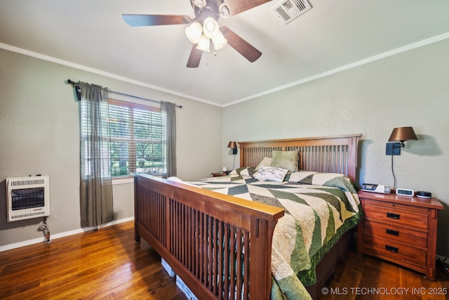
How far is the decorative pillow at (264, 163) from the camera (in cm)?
300.2
